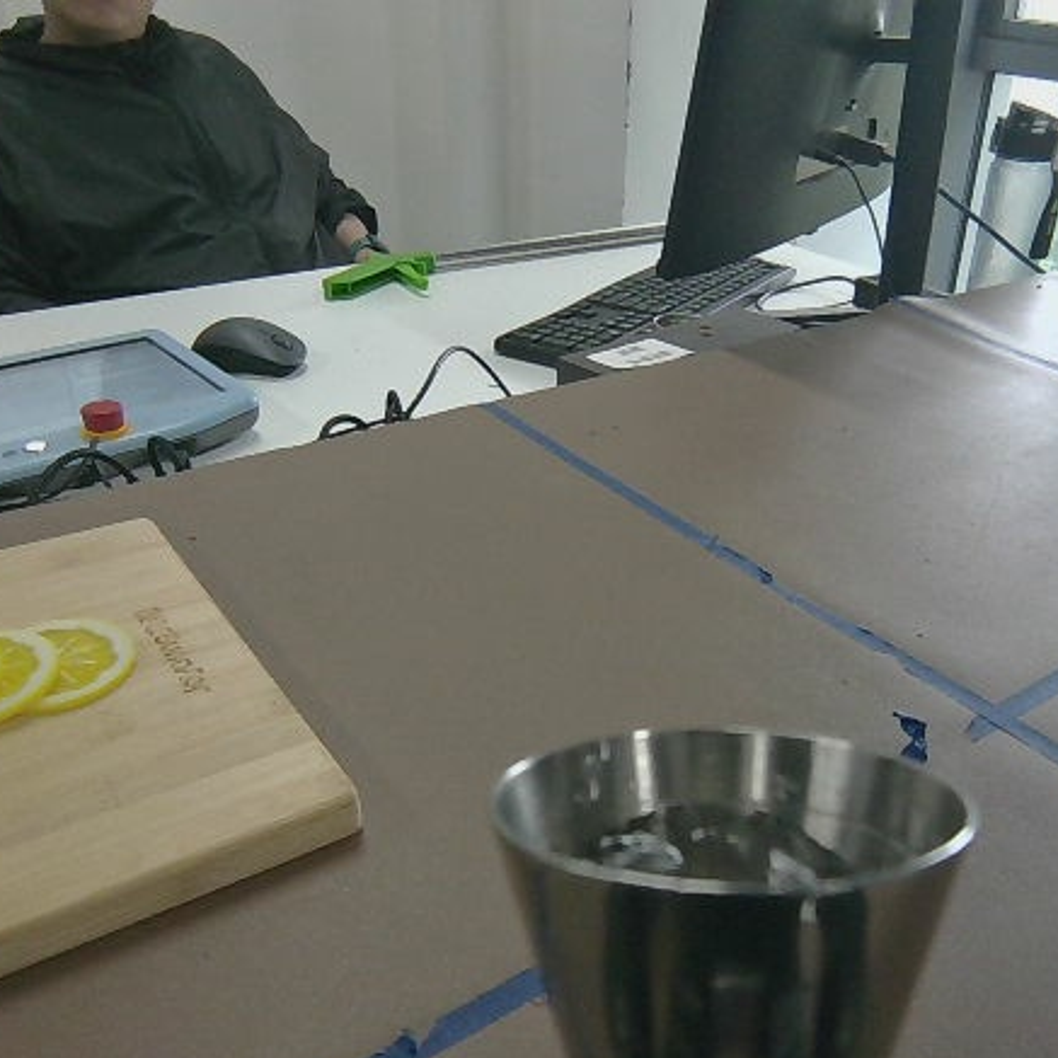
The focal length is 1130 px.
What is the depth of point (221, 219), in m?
1.433
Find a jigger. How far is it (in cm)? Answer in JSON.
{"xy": [732, 889], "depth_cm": 13.5}
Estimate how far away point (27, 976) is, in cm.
32.6
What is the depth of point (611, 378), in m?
0.774
